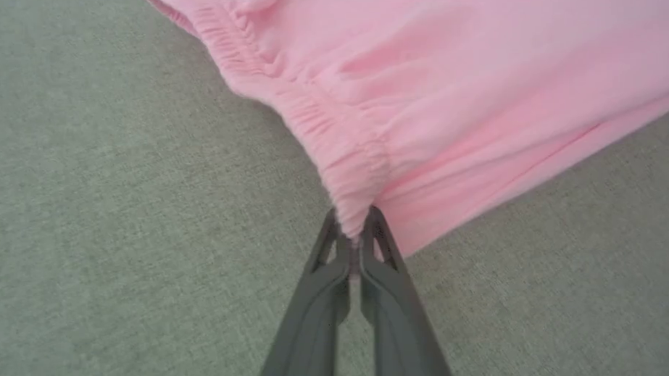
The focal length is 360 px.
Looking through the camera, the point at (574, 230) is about 17.7 cm away.
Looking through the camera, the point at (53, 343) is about 13.9 cm away.
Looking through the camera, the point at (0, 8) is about 23.5 cm away.
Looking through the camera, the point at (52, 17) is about 22.9 cm away.
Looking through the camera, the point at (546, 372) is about 15.2 cm away.
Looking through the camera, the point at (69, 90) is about 19.4 cm away.
